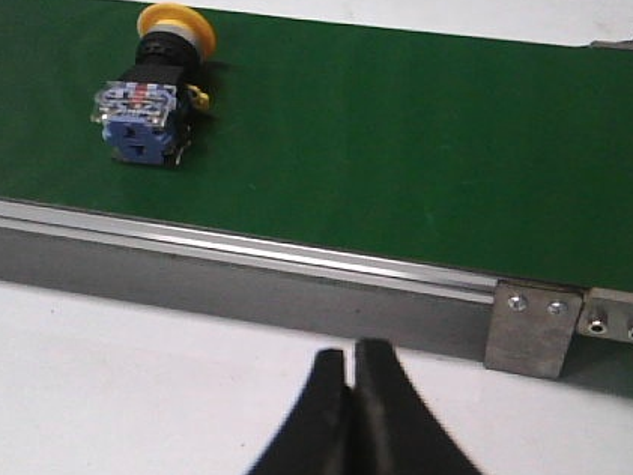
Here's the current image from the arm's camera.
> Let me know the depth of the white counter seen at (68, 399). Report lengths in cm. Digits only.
35.5
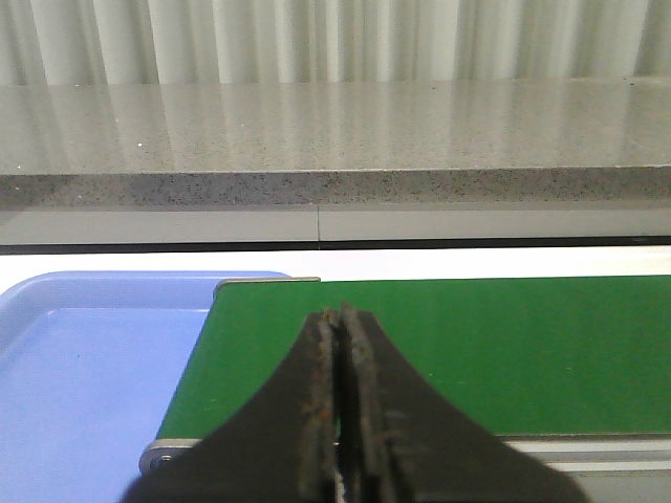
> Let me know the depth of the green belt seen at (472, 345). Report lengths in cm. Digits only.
30.8
